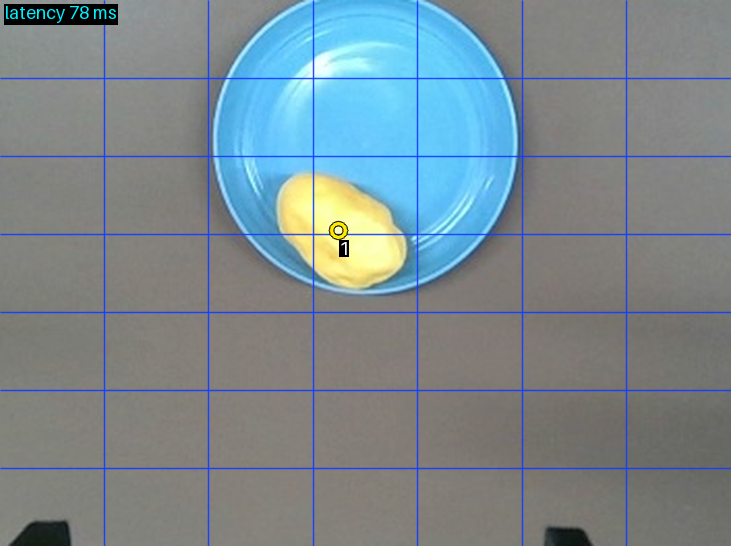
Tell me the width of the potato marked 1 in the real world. 2.4 in
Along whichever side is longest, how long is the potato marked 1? 3.6 in
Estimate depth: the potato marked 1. 19.9 in
